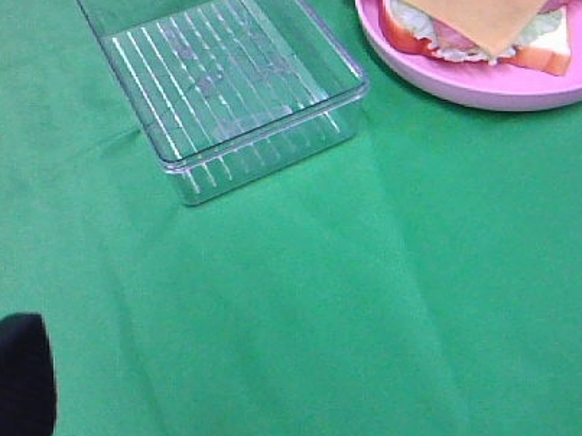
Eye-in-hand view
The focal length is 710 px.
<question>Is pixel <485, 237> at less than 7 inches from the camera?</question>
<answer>no</answer>
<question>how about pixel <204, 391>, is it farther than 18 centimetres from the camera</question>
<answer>yes</answer>
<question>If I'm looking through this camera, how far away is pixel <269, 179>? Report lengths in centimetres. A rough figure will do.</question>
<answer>~44 centimetres</answer>
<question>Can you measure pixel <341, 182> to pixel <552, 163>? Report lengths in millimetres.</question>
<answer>~132 millimetres</answer>
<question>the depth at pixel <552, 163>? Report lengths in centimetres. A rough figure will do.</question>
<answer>~44 centimetres</answer>
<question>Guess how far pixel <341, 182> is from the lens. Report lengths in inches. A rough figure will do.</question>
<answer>~17 inches</answer>
